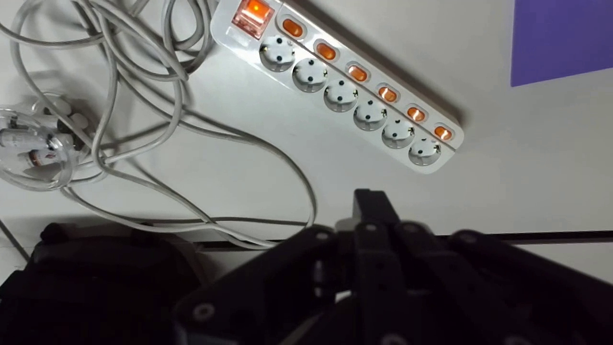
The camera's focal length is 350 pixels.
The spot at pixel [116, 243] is 1 inch above the work surface.
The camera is 16 inches above the work surface.
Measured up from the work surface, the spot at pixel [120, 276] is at 3 inches.
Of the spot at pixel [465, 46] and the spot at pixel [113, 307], the spot at pixel [113, 307] is higher.
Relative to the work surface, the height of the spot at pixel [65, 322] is 5 inches.
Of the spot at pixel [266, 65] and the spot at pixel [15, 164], the spot at pixel [15, 164] is higher.
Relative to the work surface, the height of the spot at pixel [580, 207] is 0 inches.
